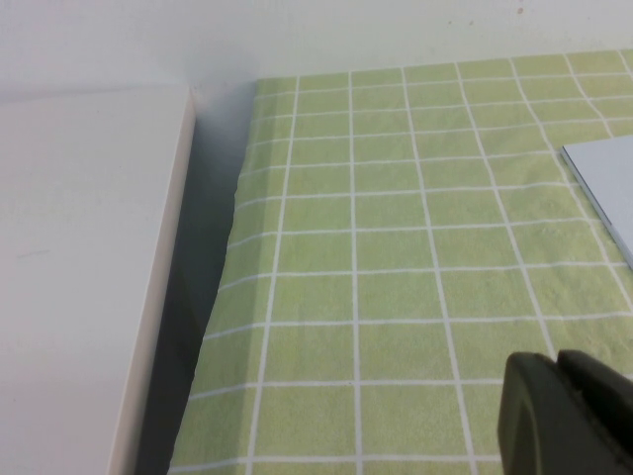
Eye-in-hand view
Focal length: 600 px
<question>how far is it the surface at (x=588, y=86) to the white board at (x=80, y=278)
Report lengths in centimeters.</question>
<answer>Roughly 43.3 cm.</answer>
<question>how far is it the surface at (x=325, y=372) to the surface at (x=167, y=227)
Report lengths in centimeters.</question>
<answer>Roughly 19.2 cm.</answer>
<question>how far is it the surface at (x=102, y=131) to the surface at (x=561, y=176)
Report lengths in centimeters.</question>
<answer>Roughly 38.8 cm.</answer>
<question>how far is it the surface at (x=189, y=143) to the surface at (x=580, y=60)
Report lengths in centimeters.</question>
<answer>Roughly 36.7 cm.</answer>
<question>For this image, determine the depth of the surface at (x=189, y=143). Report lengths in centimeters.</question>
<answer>Approximately 55.8 cm.</answer>
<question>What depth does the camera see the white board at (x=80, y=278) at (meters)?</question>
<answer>It's 0.390 m away.</answer>
